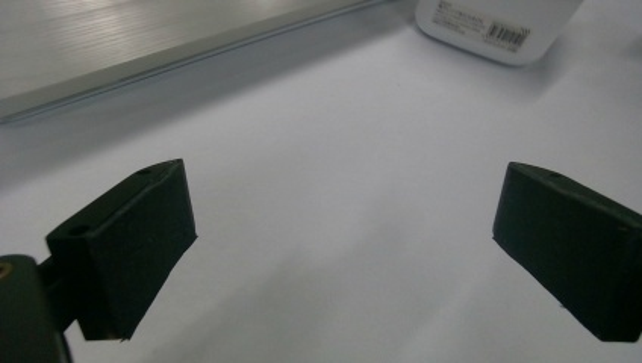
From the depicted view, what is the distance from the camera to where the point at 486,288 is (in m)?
0.14

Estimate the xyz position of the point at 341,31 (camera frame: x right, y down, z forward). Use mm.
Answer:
(16, -122, 264)

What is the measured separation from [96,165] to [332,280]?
0.13 metres

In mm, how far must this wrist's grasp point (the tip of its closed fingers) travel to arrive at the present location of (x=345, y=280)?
47

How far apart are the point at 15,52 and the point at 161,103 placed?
82 millimetres

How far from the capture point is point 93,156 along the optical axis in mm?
162

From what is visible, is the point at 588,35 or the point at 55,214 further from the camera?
the point at 588,35

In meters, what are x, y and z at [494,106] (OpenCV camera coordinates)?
(0.119, -0.052, 0.225)

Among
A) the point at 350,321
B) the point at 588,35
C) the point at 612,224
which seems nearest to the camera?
the point at 612,224

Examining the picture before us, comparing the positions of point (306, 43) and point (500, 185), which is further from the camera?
point (306, 43)

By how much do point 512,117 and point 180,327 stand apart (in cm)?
22.8

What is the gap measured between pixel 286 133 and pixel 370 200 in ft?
0.20

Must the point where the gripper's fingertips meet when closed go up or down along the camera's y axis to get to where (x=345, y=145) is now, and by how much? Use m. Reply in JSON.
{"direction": "up", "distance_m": 0.022}

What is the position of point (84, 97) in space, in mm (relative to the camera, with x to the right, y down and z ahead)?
(-134, -48, 184)

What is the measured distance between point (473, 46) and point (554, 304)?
0.20 m

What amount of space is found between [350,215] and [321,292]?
0.132 feet

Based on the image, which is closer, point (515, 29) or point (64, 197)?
point (64, 197)

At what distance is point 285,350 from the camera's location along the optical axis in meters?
0.12

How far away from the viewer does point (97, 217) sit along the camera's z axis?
2.55 inches

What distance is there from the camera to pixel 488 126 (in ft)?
0.69

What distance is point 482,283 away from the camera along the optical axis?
0.470ft

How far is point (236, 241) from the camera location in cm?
14.3

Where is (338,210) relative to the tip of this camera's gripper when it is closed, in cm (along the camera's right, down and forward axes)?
(-0.2, 1.2, 4.7)

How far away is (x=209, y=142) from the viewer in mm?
176

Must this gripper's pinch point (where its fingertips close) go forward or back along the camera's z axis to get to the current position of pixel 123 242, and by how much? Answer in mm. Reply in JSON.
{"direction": "back", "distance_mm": 45}

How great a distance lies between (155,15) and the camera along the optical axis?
0.722 ft

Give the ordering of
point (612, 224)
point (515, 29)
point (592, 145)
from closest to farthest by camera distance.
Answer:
point (612, 224)
point (592, 145)
point (515, 29)
